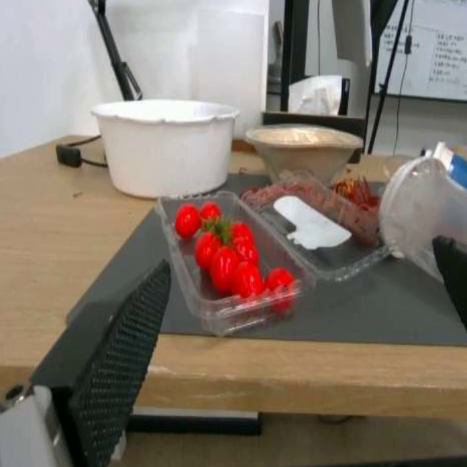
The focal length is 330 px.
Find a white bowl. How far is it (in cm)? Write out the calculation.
Location: (166, 146)
Edges: (105, 151), (231, 144)
Span in pixels = sqrt((231 - 105)^2 + (151 - 144)^2) = 126 px
Real span: about 17.6 cm
Depth = focal length * real span / span in pixels = 330 * 17.6 / 126 = 46.1 cm
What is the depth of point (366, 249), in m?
0.36
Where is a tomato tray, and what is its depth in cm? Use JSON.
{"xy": [224, 316], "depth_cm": 21.5}
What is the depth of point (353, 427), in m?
1.12
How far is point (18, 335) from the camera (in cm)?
22.4
